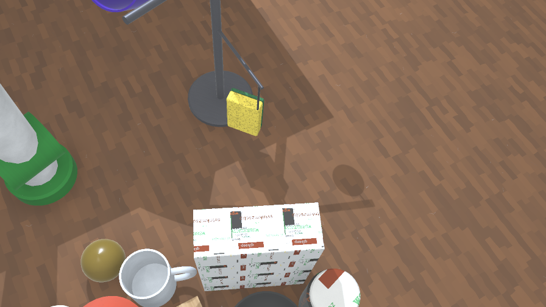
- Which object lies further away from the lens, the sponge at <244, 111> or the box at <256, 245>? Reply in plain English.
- Farther: the sponge
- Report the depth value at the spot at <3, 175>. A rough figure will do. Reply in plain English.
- Approximately 70cm.
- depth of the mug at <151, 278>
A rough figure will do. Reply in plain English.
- Roughly 76cm from the viewpoint.
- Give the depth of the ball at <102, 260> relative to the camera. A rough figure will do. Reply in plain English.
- About 71cm from the camera.
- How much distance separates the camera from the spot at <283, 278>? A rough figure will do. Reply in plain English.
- Its depth is about 73cm.
